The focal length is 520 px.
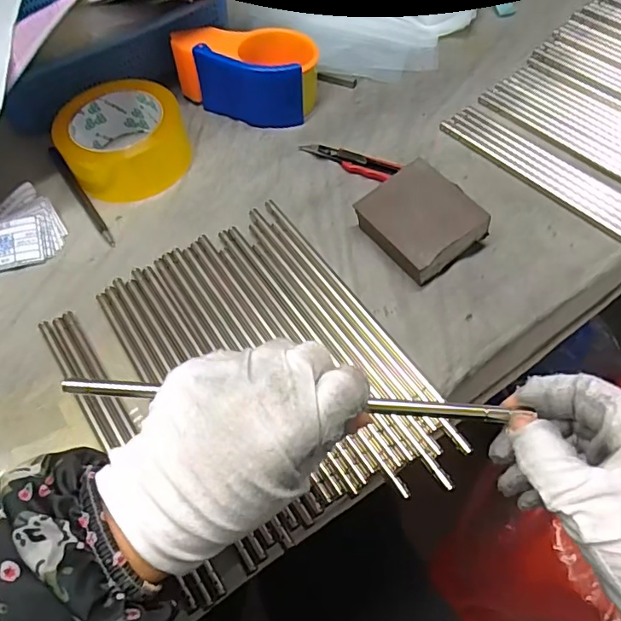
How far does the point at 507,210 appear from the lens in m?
0.42

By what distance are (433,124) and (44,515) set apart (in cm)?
43.2

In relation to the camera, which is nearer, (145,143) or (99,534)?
(99,534)

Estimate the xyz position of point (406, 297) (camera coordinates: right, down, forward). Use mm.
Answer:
(72, -10, 385)

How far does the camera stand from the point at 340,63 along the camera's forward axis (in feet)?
1.78

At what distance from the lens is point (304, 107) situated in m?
0.49

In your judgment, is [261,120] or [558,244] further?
[261,120]

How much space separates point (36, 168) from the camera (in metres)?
0.50

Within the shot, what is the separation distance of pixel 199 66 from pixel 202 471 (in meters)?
0.40

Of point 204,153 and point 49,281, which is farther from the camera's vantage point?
point 204,153

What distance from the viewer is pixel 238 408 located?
0.21 m

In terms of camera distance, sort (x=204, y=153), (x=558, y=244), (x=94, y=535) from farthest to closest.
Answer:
1. (x=204, y=153)
2. (x=558, y=244)
3. (x=94, y=535)

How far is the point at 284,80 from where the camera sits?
0.46 m

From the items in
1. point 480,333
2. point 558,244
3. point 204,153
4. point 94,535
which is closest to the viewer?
point 94,535

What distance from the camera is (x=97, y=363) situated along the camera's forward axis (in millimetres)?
369

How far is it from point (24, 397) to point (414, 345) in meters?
0.28

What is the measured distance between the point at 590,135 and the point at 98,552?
0.49 meters

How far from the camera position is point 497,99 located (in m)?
0.49

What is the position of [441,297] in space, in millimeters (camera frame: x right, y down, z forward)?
(97, -10, 384)

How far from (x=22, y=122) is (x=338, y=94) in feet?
0.99

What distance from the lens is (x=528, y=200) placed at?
1.400 ft

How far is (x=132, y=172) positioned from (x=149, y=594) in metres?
0.34

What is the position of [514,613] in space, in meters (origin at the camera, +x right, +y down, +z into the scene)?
(0.277, 0.411, 0.699)
